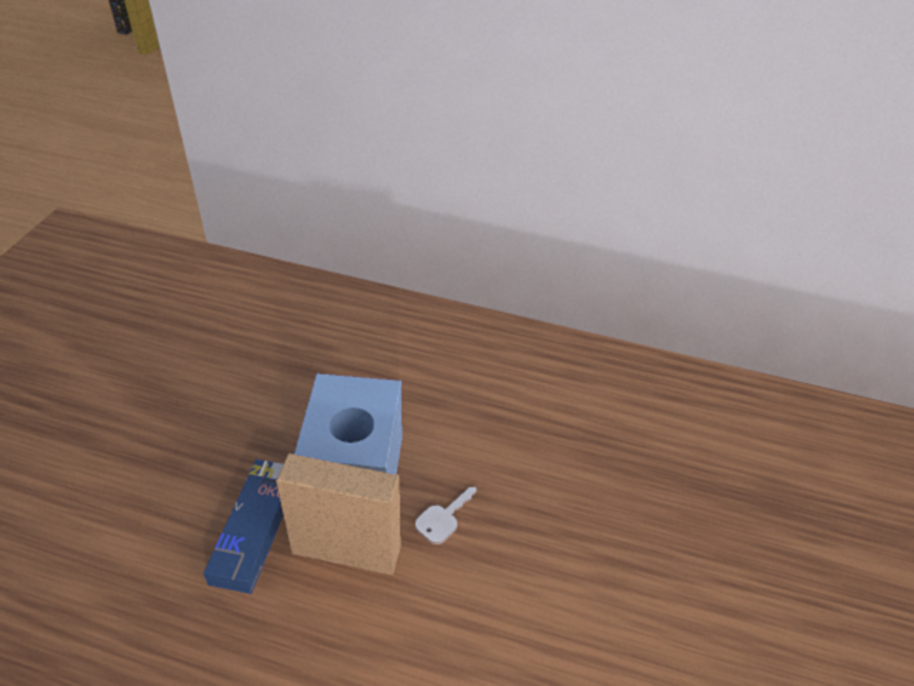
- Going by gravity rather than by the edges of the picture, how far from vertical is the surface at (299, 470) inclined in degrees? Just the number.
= 90
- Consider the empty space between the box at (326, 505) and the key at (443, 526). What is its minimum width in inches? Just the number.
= 0.7
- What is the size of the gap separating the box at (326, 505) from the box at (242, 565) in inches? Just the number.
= 0.6
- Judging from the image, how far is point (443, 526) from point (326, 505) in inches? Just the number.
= 4.1
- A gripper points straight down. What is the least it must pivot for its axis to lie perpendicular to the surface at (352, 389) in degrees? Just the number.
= 0
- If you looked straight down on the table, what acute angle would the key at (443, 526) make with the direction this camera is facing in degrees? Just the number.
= 40
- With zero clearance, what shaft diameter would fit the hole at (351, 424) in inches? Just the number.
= 1.2
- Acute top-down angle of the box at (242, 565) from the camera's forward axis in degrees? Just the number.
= 8
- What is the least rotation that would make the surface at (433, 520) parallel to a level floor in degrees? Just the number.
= 1
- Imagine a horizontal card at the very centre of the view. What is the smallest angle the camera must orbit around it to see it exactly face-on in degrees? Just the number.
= 45
